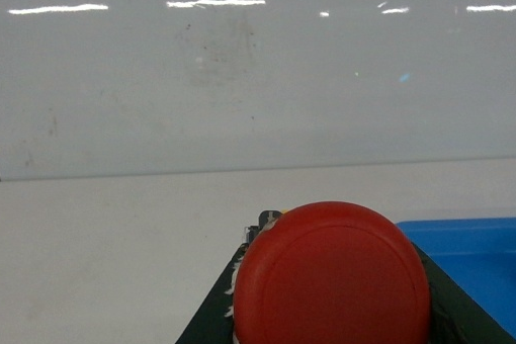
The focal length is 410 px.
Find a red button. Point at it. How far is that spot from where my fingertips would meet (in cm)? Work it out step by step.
Where the fingertips would meet: at (324, 259), depth ~ 10.0 cm
Red button: at (333, 301), depth ~ 6.9 cm
Forward = object depth - fingertip depth = 6.9 - 10.0 = -3.1 cm
Right of the fingertips ~ -0.1 cm
Down from the fingertips ~ 0.0 cm
Total distance = sqrt(forward**2 + right**2 + down**2) = sqrt((-3.1)**2 + (-0.1)**2 + 0.0**2) = 3.1 cm
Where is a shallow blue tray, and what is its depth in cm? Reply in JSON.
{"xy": [479, 251], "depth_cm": 42.6}
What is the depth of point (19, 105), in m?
0.53
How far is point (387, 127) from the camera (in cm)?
55.4
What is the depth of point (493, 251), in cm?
42.6
